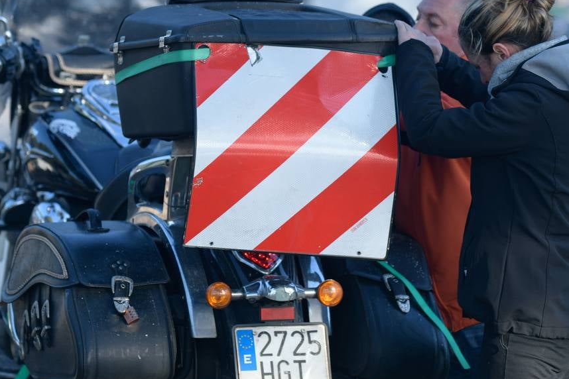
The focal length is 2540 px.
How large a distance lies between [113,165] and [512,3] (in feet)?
6.92

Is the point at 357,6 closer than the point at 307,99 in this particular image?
No

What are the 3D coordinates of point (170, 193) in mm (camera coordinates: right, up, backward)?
(-288, -9, -6400)

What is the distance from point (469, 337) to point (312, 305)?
983mm

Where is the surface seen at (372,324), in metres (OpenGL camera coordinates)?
(0.21, -0.32, -6.06)

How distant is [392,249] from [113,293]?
3.17 ft

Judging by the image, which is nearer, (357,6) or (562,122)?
(562,122)

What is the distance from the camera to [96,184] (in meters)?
7.71

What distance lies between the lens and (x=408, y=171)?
6.85 meters

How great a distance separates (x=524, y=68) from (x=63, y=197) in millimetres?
2574

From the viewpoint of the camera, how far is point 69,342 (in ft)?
19.3

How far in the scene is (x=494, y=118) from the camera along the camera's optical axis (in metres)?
5.79

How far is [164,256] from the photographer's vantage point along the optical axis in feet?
20.8

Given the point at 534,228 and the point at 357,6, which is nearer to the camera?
the point at 534,228

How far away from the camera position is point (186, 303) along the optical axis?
6.12 m

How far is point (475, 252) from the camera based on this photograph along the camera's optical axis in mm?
5995

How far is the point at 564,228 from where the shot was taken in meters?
5.88

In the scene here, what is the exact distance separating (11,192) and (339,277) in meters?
2.34

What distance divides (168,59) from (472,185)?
33.2 inches

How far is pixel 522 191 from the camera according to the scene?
5888 mm

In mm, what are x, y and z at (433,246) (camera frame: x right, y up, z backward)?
(397, -151, -6776)
